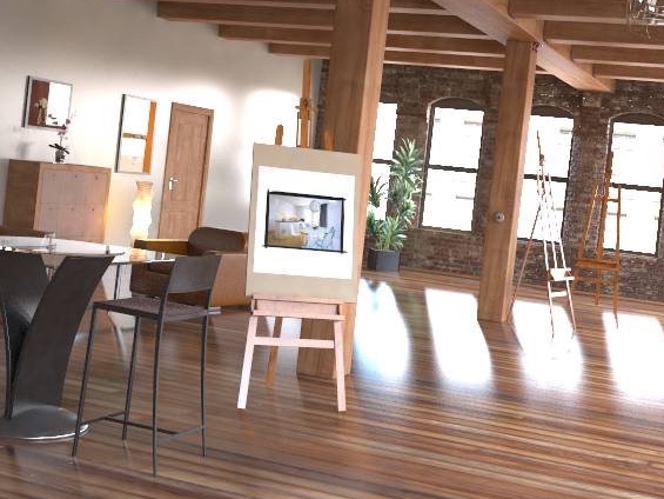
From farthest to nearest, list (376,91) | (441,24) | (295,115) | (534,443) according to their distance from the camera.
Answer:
(295,115) > (441,24) > (376,91) > (534,443)

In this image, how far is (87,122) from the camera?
40.0ft

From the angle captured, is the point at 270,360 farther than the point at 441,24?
No

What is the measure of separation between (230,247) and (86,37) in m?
3.25

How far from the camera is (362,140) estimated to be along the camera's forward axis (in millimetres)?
7262

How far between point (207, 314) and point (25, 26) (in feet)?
22.9

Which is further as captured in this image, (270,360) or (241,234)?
(241,234)

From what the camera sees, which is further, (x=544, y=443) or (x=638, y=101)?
(x=638, y=101)

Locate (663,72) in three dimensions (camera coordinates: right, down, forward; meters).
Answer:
(4.36, -2.33, 13.31)

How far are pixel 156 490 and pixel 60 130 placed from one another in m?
7.85

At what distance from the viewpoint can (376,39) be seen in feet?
23.8

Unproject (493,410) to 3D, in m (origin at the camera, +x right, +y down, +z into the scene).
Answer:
(1.06, 1.05, 6.82)

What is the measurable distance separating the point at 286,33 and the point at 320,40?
0.52 meters

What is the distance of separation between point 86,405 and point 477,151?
11481mm

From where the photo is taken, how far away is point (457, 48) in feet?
42.6

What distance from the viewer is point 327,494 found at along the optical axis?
4735 millimetres

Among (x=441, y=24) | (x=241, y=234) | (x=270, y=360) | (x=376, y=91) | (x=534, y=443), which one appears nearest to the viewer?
(x=534, y=443)

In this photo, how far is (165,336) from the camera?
8.47m

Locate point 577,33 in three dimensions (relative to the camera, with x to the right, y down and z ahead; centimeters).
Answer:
(263, -231, 1089)

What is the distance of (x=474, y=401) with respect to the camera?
277 inches

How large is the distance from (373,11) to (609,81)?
28.5 ft

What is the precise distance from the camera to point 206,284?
5041mm

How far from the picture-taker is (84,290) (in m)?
5.42
